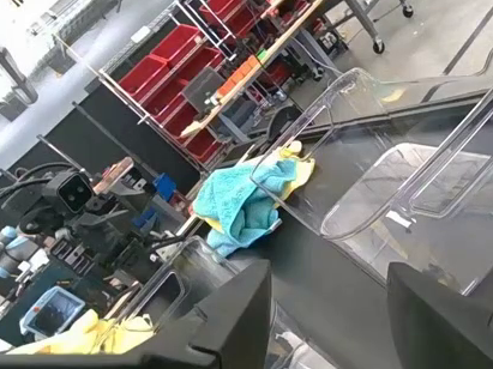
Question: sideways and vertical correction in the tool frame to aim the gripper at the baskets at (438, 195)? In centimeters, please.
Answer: 8.5 centimeters right, then 2.8 centimeters down

